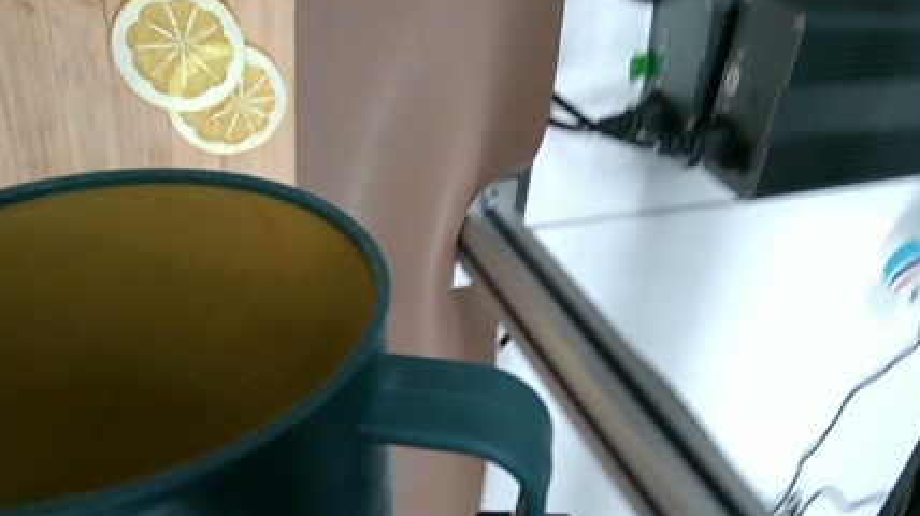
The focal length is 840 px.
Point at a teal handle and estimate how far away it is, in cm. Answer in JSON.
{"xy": [441, 407], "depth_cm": 12.2}
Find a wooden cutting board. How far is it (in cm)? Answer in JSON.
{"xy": [5, 91], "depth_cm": 37.0}
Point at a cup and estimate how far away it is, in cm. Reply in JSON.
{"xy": [145, 396], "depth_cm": 16.0}
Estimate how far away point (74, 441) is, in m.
0.155
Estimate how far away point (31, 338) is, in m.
0.144
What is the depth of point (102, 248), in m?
0.146
